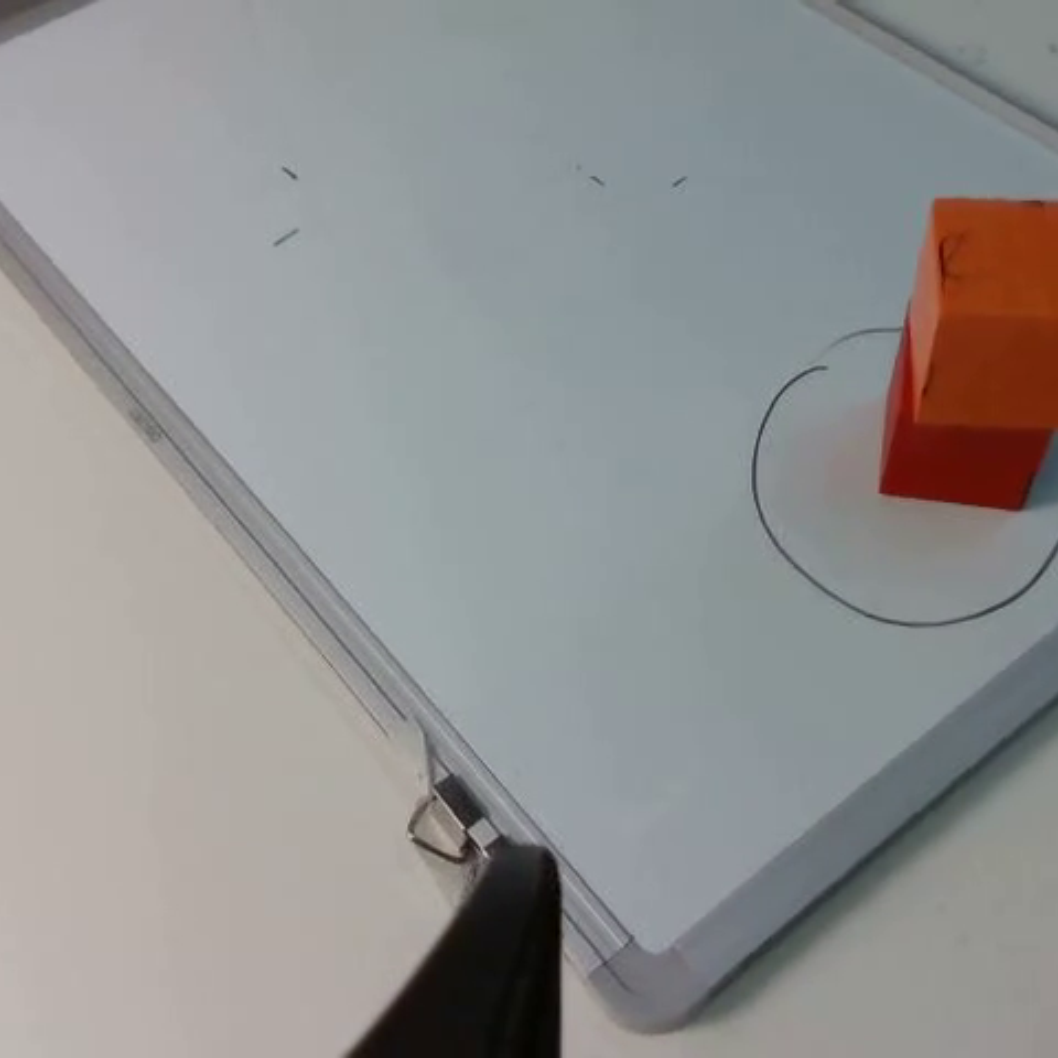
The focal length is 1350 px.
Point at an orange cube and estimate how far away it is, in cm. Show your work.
Position in the image: (1010, 309)
Edge pixels: (1005, 426), (1013, 201)
Apparent size = √((1013 − 1005)² + (426 − 201)²) = 225 px
Actual size ≈ 6.9 cm
Depth = focal length × actual size / apparent size = 1350 × 6.9 / 225 = 41.4 cm
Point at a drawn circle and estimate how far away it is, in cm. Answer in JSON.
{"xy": [909, 563], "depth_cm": 46.6}
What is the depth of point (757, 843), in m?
0.41
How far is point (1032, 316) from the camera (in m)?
0.40
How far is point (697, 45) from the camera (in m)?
0.65
